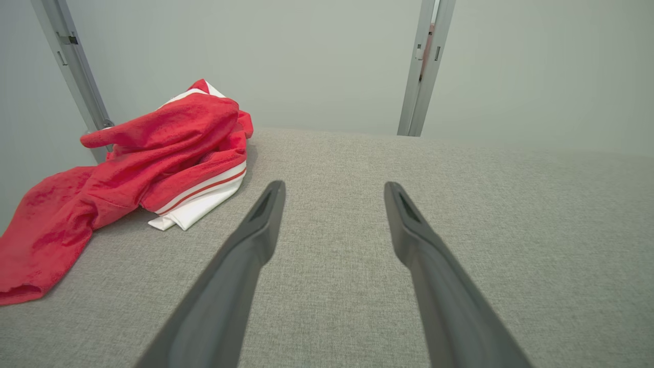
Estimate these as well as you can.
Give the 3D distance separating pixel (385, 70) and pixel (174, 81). roughly 62.2 cm
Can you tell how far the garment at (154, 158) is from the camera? roughly 24.8 cm
